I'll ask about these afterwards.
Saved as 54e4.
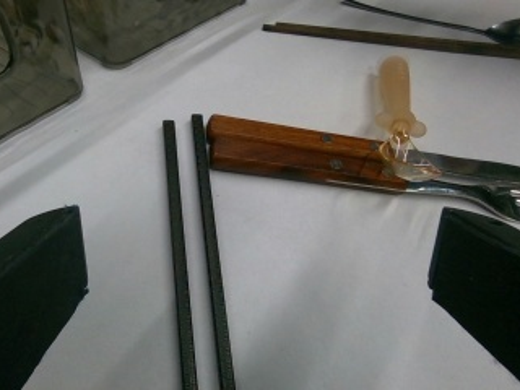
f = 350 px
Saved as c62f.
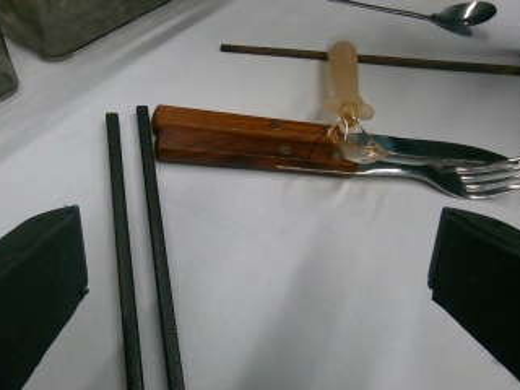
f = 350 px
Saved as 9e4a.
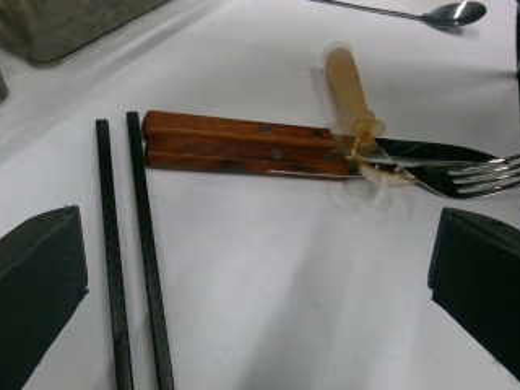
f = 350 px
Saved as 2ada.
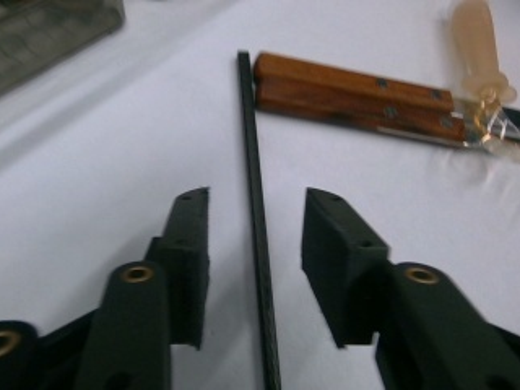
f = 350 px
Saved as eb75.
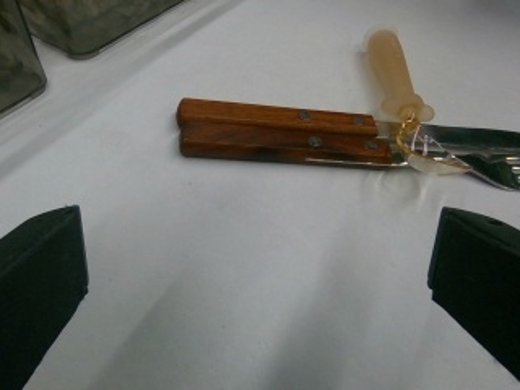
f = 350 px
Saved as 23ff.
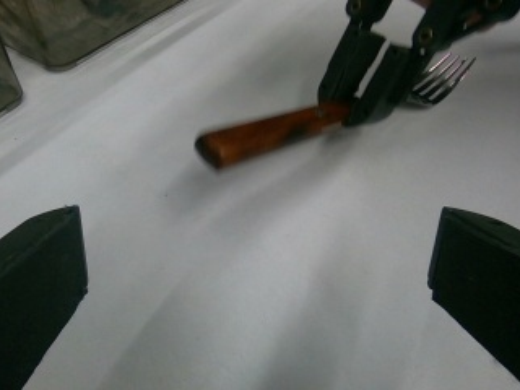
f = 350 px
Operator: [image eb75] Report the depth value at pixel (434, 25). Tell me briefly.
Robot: Around 0.280 metres.
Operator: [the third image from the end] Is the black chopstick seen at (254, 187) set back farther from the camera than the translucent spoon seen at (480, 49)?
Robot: nope
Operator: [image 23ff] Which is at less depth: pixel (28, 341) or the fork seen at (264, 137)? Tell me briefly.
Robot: pixel (28, 341)
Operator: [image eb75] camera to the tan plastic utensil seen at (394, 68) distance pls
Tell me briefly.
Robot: 0.207 metres or so.
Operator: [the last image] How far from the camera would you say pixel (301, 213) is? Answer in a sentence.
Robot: That's 0.160 metres.
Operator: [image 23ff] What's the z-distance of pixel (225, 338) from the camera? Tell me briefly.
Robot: Close to 0.121 metres.
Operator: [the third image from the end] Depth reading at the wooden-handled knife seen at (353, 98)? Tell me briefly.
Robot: Approximately 0.170 metres.
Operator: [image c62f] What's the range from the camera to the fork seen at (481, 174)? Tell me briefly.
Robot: Depth: 0.203 metres.
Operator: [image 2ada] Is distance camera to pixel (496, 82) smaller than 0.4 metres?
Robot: yep
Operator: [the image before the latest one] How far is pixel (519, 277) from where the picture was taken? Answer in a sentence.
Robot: I'd estimate 0.068 metres.
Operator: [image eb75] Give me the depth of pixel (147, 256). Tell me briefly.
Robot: Roughly 0.130 metres.
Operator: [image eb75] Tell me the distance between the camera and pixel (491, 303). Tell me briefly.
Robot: Close to 0.074 metres.
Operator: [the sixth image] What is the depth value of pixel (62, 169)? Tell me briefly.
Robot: Maybe 0.152 metres.
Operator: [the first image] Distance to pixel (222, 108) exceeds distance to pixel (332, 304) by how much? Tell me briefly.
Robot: 0.059 metres, approximately.
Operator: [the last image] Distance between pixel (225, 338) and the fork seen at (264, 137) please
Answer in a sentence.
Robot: I get 0.078 metres.
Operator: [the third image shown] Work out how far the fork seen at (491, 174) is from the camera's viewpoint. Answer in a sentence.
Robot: That's 0.204 metres.
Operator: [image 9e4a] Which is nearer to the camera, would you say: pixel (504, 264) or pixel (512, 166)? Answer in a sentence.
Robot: Pixel (504, 264) sits closer.
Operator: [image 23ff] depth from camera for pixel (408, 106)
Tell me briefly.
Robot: 0.225 metres.
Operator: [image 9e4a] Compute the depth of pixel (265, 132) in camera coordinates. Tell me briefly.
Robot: Roughly 0.180 metres.
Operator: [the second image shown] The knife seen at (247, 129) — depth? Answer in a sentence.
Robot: It's roughly 0.177 metres from the lens.
